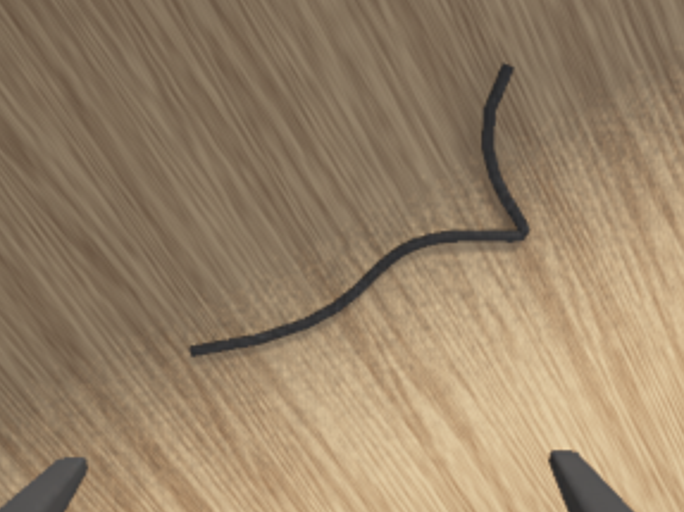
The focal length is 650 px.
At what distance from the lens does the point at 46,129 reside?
0.226 metres

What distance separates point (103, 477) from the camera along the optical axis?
0.864ft

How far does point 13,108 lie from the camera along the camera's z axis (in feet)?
0.736

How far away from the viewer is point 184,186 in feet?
0.753

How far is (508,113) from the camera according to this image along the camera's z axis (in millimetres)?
219

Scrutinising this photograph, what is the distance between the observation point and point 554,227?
9.03 inches

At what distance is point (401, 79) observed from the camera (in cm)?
21.8

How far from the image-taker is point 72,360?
24.9cm

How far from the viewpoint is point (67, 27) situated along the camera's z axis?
0.217 meters

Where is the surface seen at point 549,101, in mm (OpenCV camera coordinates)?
(69, -51, 218)
